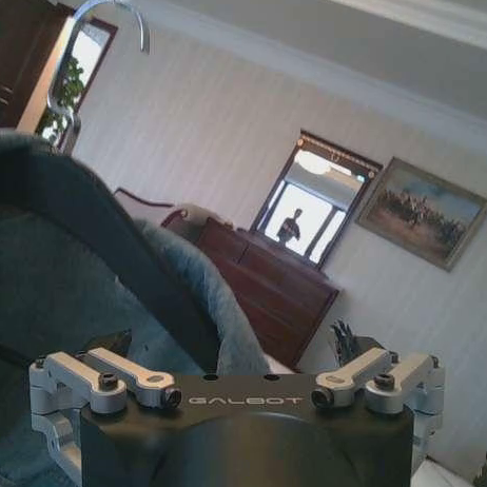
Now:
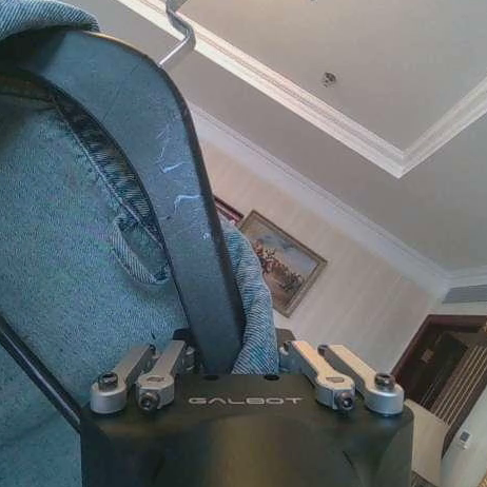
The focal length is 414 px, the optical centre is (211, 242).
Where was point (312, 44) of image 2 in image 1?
out of view
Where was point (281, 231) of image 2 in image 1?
[430, 175]
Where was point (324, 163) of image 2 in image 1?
[478, 86]
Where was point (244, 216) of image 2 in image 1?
[383, 166]
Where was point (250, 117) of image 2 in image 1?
[377, 53]
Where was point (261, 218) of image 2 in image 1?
[404, 165]
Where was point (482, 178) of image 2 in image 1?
out of view
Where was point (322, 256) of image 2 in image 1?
[485, 197]
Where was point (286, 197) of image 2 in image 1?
[431, 136]
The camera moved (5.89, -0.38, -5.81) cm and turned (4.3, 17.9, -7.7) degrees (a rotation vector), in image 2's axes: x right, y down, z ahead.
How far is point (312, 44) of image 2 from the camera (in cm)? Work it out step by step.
Match in image 1: out of view, so can't triangulate
Depth ≈ 232.6 cm
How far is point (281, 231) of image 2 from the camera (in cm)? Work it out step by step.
Match in image 1: (430, 175)
Lens distortion: small
With the camera's turn undone = (430, 175) rotated by (-4.3, -17.9, 7.7) degrees = (287, 230)
Shift in x = 287 - 281 = 6 px, too small to triangulate
Depth ≈ 370.5 cm
